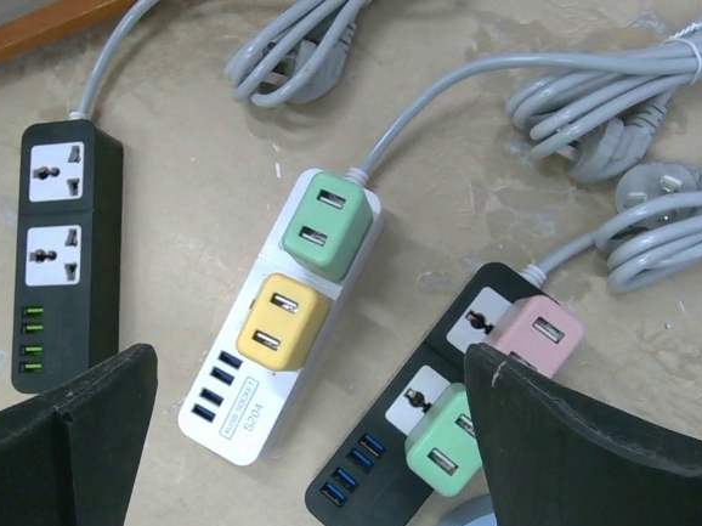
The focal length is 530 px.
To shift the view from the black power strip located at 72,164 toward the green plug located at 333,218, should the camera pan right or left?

right

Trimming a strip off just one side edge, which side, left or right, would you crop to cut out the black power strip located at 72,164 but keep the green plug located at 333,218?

left

